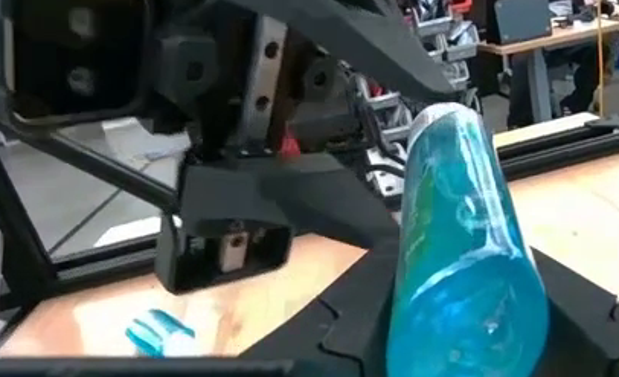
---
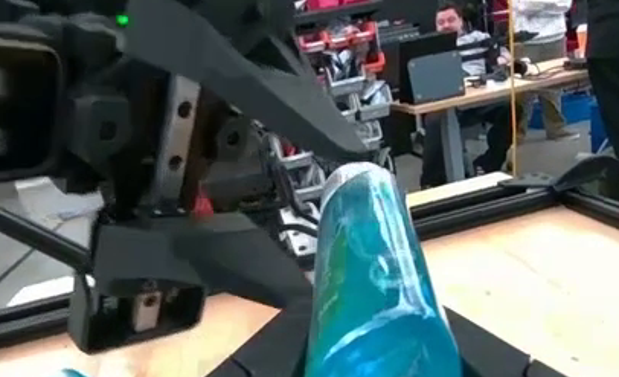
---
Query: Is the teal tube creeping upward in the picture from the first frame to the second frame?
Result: no
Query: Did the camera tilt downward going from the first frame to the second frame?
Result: no
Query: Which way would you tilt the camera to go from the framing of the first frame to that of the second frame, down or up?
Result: up
